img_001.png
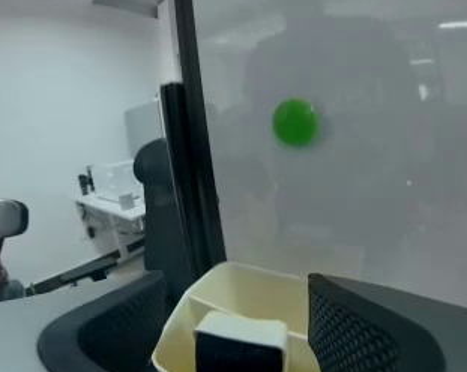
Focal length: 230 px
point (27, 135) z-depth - 160.4 centimetres.
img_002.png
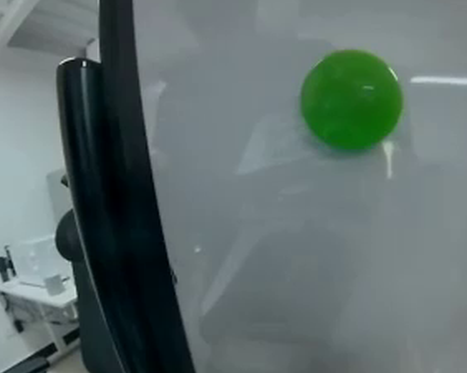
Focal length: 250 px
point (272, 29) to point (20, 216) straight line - 244.4 centimetres.
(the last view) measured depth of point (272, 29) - 8.1 centimetres.
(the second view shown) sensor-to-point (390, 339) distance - 6.9 centimetres.
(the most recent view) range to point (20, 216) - 174.2 centimetres.
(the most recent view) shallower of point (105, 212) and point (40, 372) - Point (105, 212).
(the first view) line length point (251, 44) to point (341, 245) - 16.2 centimetres.
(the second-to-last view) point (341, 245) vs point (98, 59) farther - Point (98, 59).
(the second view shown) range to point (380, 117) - 6.5 centimetres.
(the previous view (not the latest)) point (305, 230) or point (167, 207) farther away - Point (167, 207).
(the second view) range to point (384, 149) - 7.0 centimetres.
